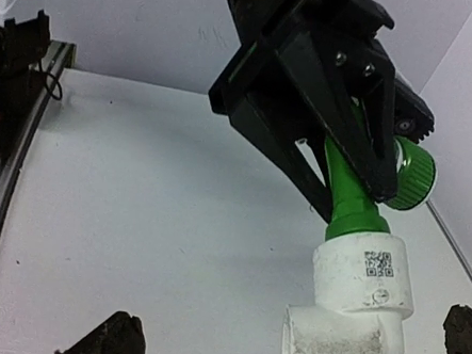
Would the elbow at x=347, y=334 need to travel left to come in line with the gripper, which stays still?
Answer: Yes.
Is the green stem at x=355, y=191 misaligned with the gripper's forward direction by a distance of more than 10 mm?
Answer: Yes.
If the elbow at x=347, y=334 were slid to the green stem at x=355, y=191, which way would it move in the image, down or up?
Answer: Up.
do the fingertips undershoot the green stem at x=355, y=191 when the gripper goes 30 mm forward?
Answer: Yes.
